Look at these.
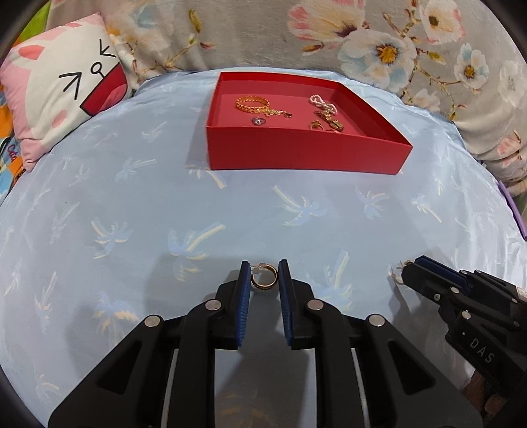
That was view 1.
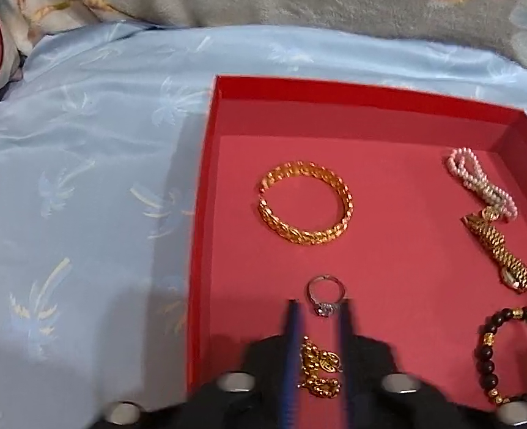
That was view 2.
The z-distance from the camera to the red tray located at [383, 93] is 9.4 in.
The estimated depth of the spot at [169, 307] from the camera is 7.1 in.
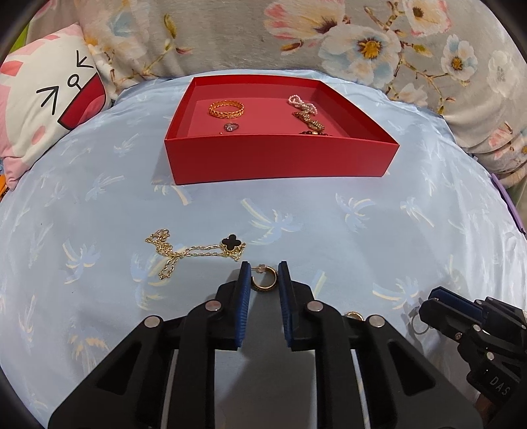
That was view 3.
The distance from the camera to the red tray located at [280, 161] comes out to 7.1 in.
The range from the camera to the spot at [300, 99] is 12.6 in.
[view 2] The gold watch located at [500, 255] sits 7.9 in from the camera.
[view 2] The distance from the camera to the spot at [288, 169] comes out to 9.4 in.
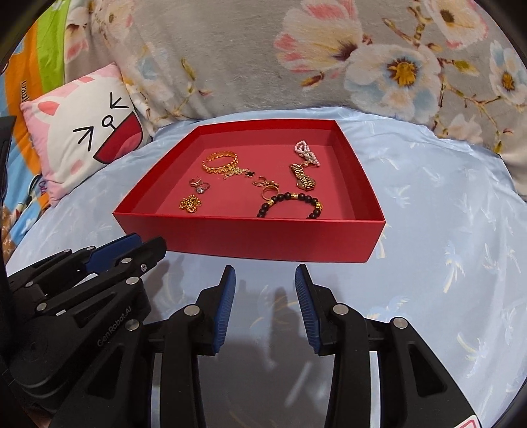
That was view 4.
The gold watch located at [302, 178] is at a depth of 9.6 in.
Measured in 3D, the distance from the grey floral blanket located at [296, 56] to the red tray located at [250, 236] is 15.2 in.
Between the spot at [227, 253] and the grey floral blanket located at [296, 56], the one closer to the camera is the spot at [227, 253].
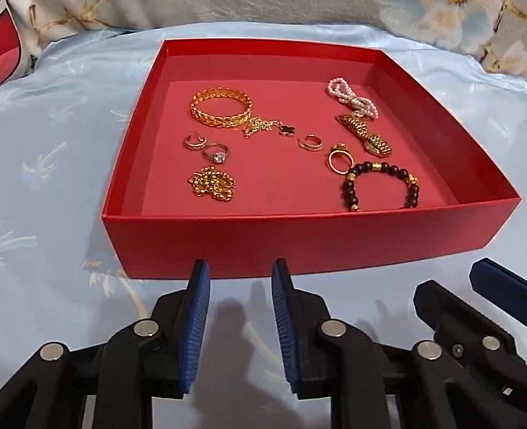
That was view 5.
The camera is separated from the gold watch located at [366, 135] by 10.2 in.
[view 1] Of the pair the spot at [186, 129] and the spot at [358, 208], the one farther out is the spot at [186, 129].
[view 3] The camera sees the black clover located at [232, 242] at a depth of 5.6 in.
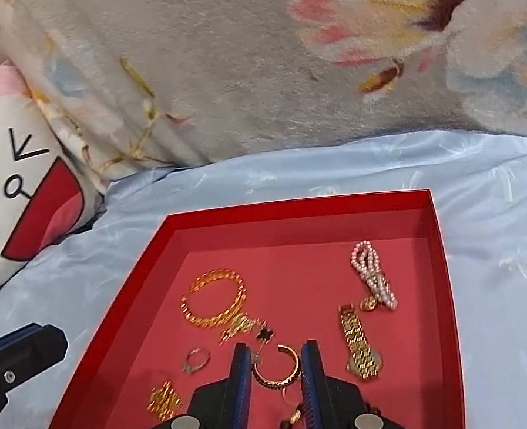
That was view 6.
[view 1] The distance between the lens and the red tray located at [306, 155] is 7.6 in.
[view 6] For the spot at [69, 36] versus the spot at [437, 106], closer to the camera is the spot at [437, 106].
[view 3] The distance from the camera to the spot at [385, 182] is 8.5 in.
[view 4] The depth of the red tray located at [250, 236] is 6.0 in.
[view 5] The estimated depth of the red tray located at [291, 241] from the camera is 5.7 in.
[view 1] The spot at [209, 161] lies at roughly 8.1 in from the camera.
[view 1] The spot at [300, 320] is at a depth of 2.9 in.
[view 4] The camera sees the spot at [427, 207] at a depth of 7.7 in.
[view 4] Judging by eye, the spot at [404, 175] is 9.6 in from the camera.
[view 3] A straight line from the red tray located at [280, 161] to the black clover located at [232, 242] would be 3.4 in long.
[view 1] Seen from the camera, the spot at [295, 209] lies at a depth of 6.8 in.
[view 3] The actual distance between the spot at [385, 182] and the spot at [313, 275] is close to 6.5 in.
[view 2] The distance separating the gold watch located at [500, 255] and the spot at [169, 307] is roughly 7.8 in.
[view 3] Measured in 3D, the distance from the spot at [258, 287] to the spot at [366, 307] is 3.0 in.
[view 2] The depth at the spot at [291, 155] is 9.9 in.
